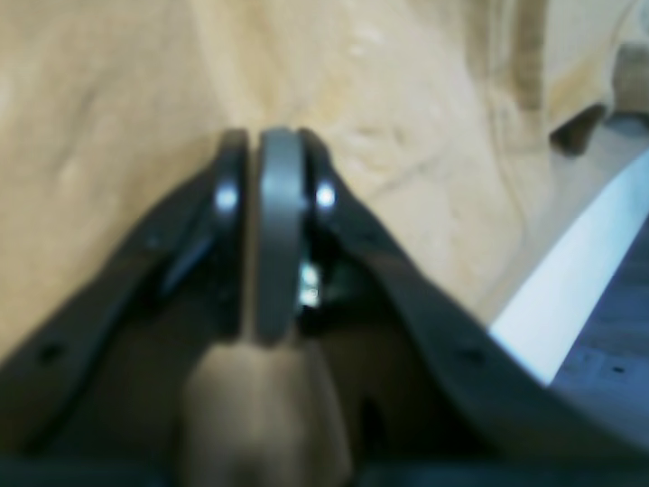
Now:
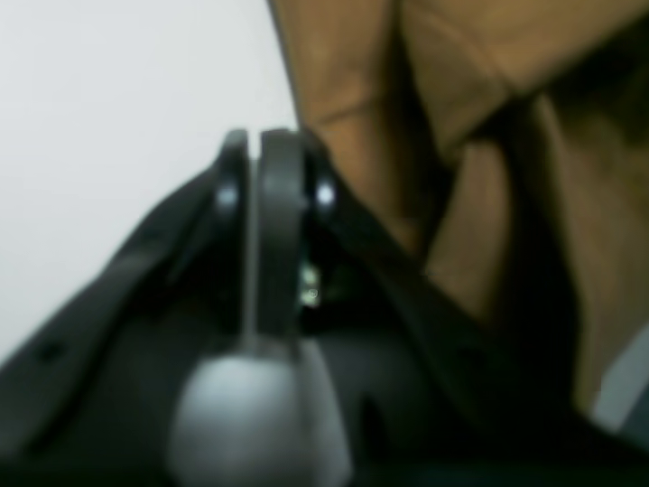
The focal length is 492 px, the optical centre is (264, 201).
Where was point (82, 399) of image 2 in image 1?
on the gripper
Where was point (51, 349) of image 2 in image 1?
on the gripper
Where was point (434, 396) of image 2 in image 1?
on the gripper
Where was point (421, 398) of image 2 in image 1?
on the gripper
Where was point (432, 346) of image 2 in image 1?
on the gripper
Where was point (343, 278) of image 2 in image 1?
on the gripper
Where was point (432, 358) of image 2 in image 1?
on the gripper
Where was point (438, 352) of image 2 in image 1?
on the gripper
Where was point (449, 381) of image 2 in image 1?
on the gripper
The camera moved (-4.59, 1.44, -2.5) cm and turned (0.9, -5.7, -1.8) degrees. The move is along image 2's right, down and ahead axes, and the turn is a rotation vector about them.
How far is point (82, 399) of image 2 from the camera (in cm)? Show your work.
Same point in image 1: it moves with the camera, so can't triangulate
Depth ~ 5.8 cm
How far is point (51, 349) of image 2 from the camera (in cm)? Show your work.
Same point in image 1: it moves with the camera, so can't triangulate
Depth ~ 6.3 cm
